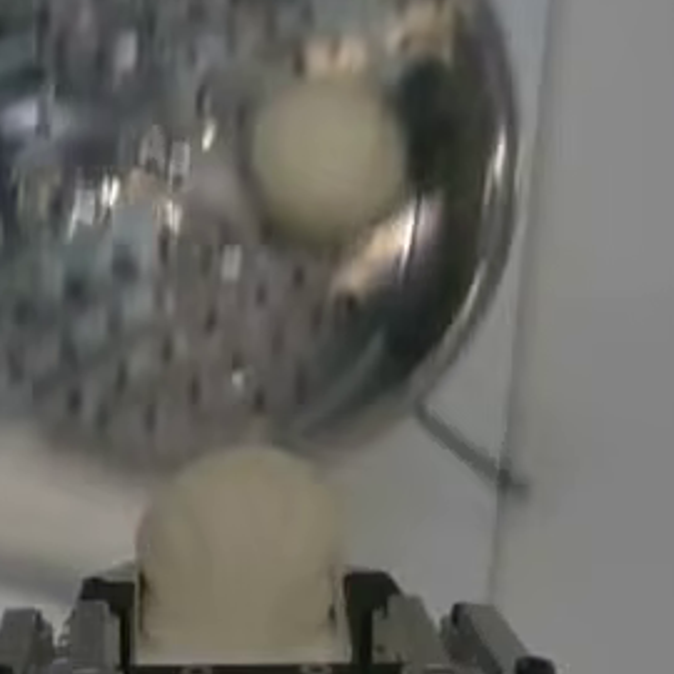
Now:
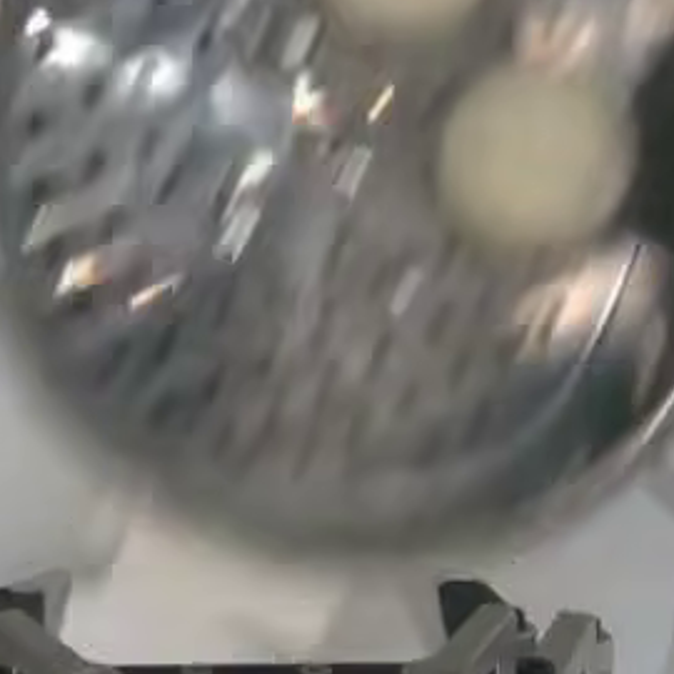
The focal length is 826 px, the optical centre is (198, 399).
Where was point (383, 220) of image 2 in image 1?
[204, 222]
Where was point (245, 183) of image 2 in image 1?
[80, 192]
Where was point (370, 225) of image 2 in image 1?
[193, 225]
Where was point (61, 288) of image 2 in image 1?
out of view
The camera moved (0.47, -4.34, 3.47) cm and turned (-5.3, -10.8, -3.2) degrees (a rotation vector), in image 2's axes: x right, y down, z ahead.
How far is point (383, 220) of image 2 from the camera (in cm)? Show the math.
In image 1: (204, 222)
Lens distortion: small
With the camera's turn undone = (204, 222) rotated by (5.3, 10.8, 3.2) degrees = (377, 141)
Parallax in y = 141 - 220 = -79 px
Pixels from centre = 141 - 399 = -258 px
Depth = (focal length · move down - pixels from centre · move ahead) / parallax = (826 · (-4.34) - (-258) · 3.47) / (-79) = (-3584.84 - (-895.26)) / (-79) = -2689.58 / (-79) = 34.0 cm
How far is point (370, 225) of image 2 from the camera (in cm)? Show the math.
In image 1: (193, 225)
Lens distortion: small
With the camera's turn undone = (193, 225) rotated by (5.3, 10.8, 3.2) degrees = (365, 144)
Parallax in y = 144 - 225 = -81 px
Pixels from centre = 144 - 399 = -255 px
Depth = (focal length · move down - pixels from centre · move ahead) / parallax = (826 · (-4.34) - (-255) · 3.47) / (-81) = (-3584.84 - (-884.85)) / (-81) = -2699.99 / (-81) = 33.3 cm
